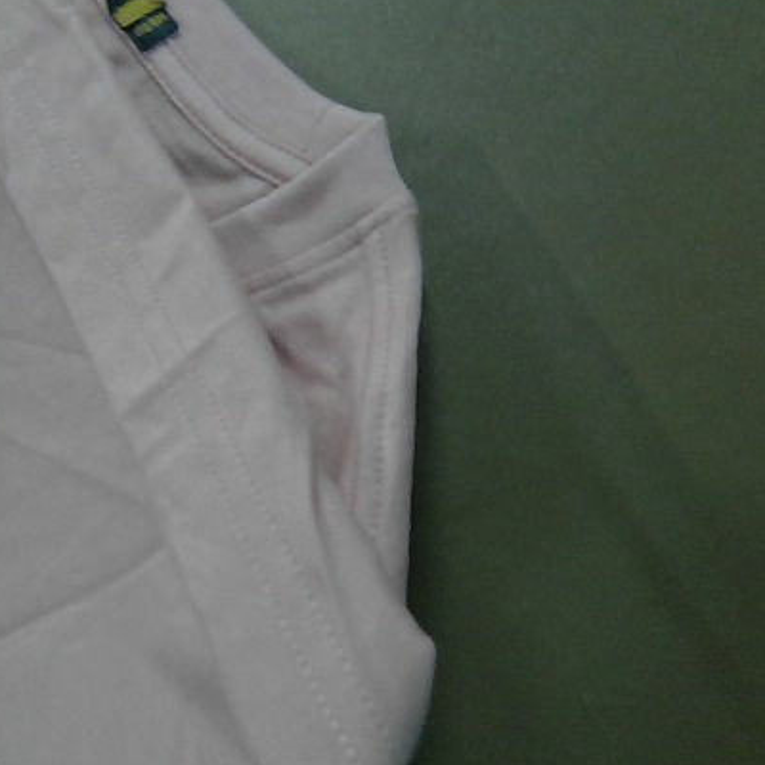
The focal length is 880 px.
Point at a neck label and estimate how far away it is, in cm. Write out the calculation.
Location: (140, 10)
Endpoints: (120, 29), (165, 0)
Span in pixels = √((165 - 120)² + (29 - 0)²) = 54 px
Physical span ≈ 1.3 cm
Distance from the camera = focal length × physical span / span in pixels = 880 × 1.3 / 54 = 21.2 cm
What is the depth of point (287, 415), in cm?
19.1
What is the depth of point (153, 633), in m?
0.210
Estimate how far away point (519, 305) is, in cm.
20.4
